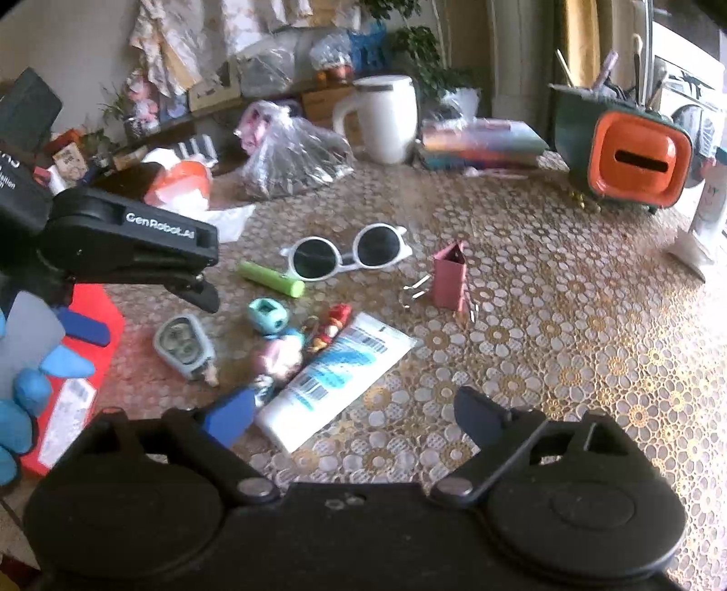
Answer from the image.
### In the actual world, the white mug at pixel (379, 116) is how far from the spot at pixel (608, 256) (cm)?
36.0 centimetres

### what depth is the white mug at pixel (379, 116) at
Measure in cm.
43.6 centimetres

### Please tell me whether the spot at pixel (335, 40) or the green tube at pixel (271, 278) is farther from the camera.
The spot at pixel (335, 40)

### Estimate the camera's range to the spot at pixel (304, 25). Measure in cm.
118.0 centimetres

